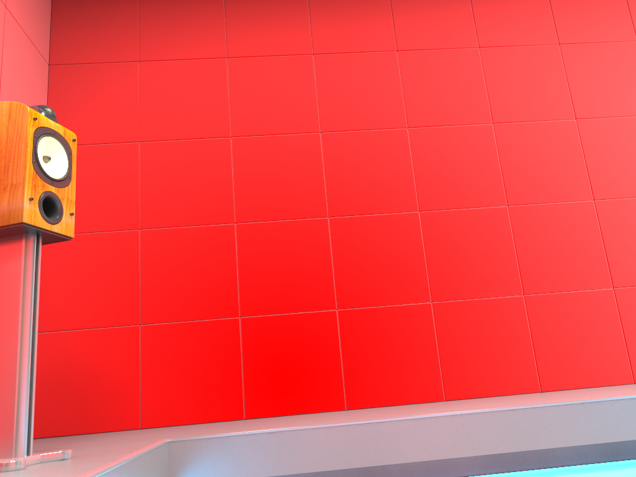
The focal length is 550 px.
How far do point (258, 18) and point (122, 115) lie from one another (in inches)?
38.7

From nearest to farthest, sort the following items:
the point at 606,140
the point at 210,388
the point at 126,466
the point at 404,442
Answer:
the point at 126,466 < the point at 404,442 < the point at 210,388 < the point at 606,140

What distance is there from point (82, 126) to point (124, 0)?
0.83m

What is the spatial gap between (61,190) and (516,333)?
7.43ft

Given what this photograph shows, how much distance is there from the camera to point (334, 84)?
10.4ft

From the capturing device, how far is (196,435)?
6.54 feet

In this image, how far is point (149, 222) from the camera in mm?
2910

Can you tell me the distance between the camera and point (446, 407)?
7.63 ft

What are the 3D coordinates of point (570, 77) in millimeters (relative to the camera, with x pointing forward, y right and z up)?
(3286, 1506, 958)

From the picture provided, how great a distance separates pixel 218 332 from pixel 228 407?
37 centimetres

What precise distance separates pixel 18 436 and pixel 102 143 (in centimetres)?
190

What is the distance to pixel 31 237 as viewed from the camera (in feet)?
5.27

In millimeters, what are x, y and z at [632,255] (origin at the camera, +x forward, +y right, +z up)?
(3020, 1725, -94)

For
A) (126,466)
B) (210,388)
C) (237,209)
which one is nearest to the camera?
(126,466)

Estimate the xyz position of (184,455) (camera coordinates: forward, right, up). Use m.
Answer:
(1.89, -0.46, -0.74)

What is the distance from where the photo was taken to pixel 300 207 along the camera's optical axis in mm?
2980

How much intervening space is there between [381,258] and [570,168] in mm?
1230

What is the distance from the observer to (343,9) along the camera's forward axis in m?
3.32

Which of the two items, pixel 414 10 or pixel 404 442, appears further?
pixel 414 10

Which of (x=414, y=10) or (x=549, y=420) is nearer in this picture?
(x=549, y=420)

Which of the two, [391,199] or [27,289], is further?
[391,199]

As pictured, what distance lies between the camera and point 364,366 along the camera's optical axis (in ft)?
9.13

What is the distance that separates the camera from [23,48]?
2795 millimetres
